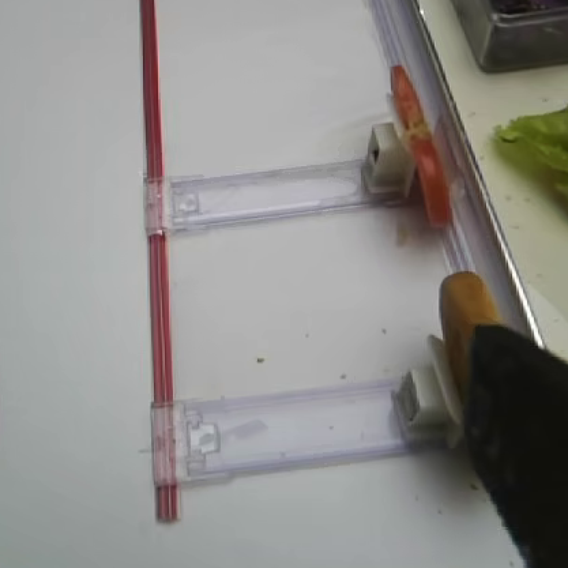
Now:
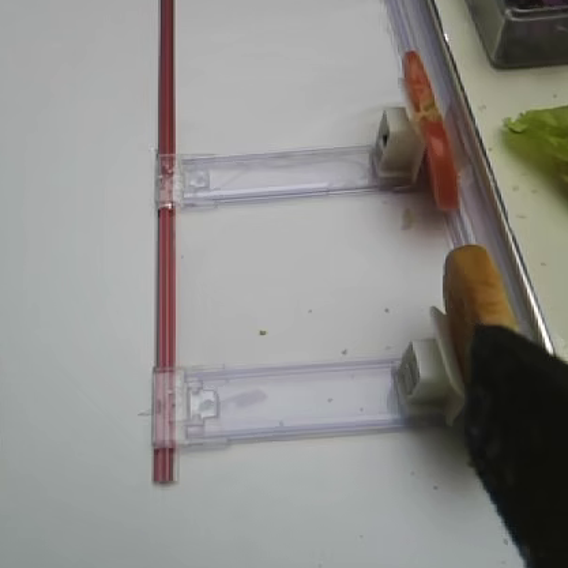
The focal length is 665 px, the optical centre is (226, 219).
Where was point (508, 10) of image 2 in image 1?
[495, 15]
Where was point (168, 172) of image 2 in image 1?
[157, 196]
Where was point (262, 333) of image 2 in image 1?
[260, 360]
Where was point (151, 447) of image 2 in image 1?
[153, 484]
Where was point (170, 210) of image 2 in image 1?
[161, 236]
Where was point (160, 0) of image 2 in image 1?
[140, 14]
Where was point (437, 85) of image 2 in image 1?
[426, 92]
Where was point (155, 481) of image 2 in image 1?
[159, 519]
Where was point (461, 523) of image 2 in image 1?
[466, 549]
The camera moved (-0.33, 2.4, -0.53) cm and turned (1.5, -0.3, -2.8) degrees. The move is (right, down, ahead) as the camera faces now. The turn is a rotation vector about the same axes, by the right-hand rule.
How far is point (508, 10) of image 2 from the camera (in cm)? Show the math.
In image 1: (495, 15)
Lens distortion: small
With the camera's turn undone = (495, 15) rotated by (-1.5, 0.3, 2.8) degrees = (506, 47)
Parallax in y = 47 − 10 = 37 px
Pixels from centre = 47 − 219 = -172 px
Depth = (focal length × move down − pixels from centre × move ahead) ÷ parallax = (665 × 2.4 − (-172) × (-0.53)) ÷ 37 = (1596 − 91.16) ÷ 37 = 1504.84 ÷ 37 = 40.7 cm
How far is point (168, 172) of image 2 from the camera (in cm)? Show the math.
In image 1: (157, 196)
Lens distortion: small
With the camera's turn undone = (157, 196) rotated by (-1.5, 0.3, 2.8) degrees = (161, 210)
Parallax in y = 210 − 172 = 38 px
Pixels from centre = 210 − 219 = -9 px
Depth = (focal length × move down − pixels from centre × move ahead) ÷ parallax = (665 × 2.4 − (-9) × (-0.53)) ÷ 38 = (1596 − 4.77) ÷ 38 = 1591.23 ÷ 38 = 41.9 cm
